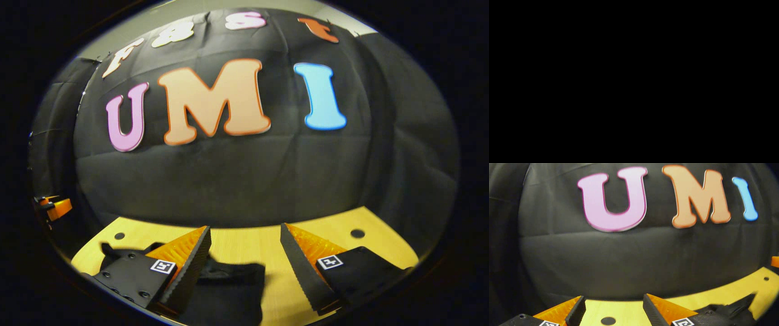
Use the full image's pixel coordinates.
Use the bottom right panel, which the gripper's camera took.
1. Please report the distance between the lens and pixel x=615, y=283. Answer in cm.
About 46.2 cm.
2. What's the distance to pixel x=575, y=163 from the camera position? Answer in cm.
About 41.8 cm from the camera.
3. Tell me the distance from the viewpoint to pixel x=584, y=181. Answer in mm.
Close to 424 mm.
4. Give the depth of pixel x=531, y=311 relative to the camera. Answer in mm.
It's roughly 391 mm from the lens.
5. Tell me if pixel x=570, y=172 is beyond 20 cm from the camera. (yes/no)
yes
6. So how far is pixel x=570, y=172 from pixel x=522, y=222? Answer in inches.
roughly 16.2 in
